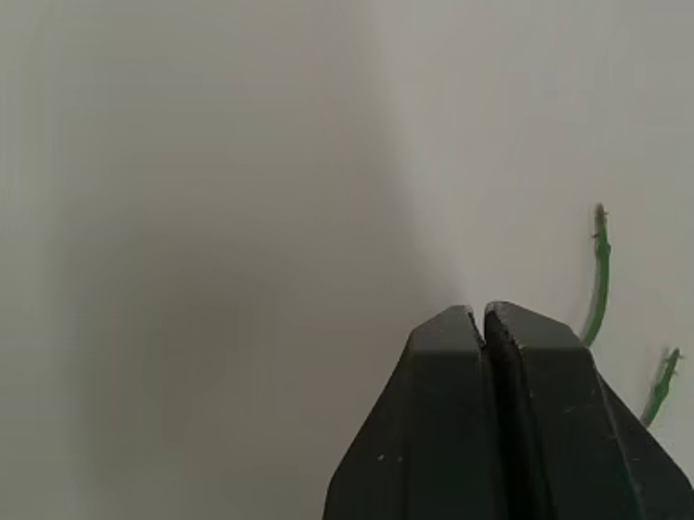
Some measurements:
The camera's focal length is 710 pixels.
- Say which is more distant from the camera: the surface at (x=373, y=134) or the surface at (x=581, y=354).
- The surface at (x=373, y=134)
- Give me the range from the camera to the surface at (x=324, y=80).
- 12.3 cm
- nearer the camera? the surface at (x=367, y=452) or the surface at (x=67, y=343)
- The surface at (x=367, y=452)
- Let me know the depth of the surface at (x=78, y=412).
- 9.3 cm
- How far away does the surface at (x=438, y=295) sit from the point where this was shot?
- 11.8 cm
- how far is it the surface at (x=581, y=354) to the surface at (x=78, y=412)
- 6.3 cm
